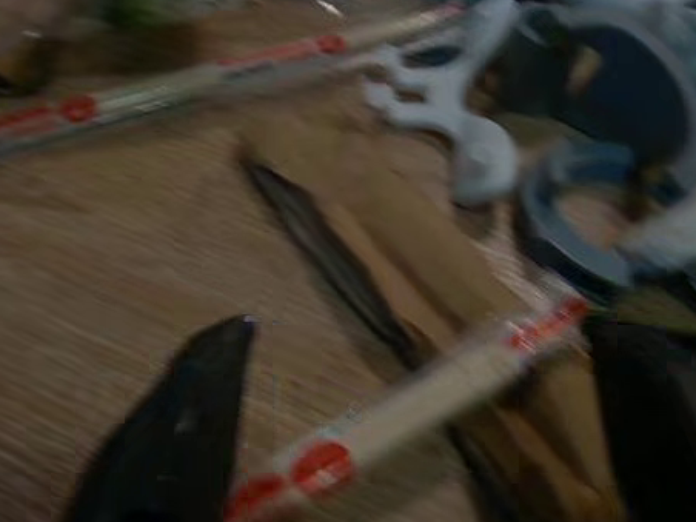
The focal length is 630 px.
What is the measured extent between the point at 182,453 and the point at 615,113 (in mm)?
161

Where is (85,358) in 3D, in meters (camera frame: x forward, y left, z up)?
(0.130, 0.053, -0.020)

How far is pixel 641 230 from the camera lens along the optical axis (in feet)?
0.511

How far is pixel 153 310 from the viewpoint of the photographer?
0.140m

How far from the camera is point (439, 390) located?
12.2cm

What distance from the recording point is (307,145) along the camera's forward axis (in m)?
0.177

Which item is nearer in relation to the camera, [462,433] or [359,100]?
[462,433]

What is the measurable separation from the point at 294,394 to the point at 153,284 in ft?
0.143

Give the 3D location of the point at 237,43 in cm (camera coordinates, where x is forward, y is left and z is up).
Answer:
(21.1, 3.7, 7.4)

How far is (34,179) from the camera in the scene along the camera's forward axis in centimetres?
16.2

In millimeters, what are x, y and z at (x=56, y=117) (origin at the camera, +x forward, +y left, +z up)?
(176, 82, 40)

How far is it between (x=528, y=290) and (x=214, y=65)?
0.397 feet

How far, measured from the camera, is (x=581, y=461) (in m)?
0.114

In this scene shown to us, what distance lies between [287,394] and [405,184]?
6.8 cm

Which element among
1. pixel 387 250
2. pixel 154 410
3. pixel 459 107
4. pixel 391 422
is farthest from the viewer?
pixel 459 107

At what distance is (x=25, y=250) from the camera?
5.81 inches

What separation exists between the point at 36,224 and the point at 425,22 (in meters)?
0.154

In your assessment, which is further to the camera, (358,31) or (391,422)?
(358,31)

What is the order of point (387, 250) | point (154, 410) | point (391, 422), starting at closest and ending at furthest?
point (154, 410) → point (391, 422) → point (387, 250)

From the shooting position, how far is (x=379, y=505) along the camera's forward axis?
4.48 inches

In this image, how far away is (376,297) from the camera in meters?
0.143

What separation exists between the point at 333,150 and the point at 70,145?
0.236 feet

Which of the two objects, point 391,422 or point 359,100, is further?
point 359,100
